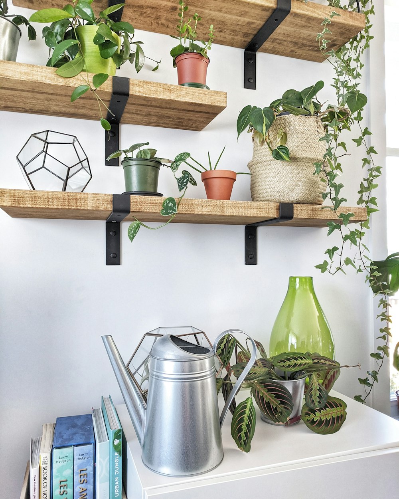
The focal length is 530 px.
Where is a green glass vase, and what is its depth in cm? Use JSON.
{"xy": [301, 322], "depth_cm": 135.7}
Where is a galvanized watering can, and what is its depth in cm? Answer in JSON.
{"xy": [177, 405], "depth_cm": 102.1}
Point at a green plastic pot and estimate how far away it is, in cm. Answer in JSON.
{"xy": [95, 51], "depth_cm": 119.7}
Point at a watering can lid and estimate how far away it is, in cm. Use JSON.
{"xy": [178, 349], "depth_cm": 104.2}
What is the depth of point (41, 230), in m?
1.326
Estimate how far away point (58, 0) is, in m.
1.293
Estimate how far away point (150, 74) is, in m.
1.432
